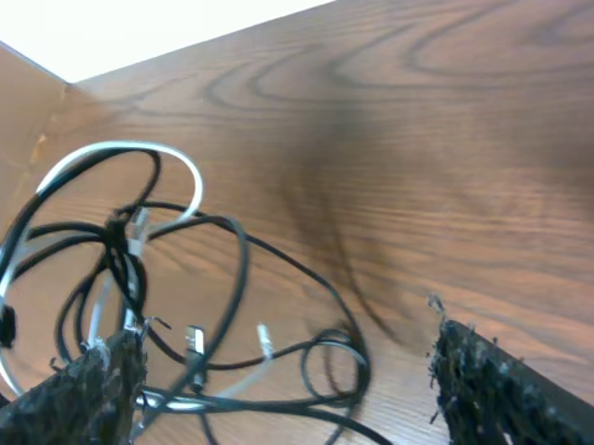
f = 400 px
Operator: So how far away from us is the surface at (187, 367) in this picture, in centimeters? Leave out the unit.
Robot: 41.0
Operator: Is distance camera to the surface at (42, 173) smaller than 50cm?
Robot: No
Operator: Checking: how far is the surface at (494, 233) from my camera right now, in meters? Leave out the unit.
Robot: 0.296
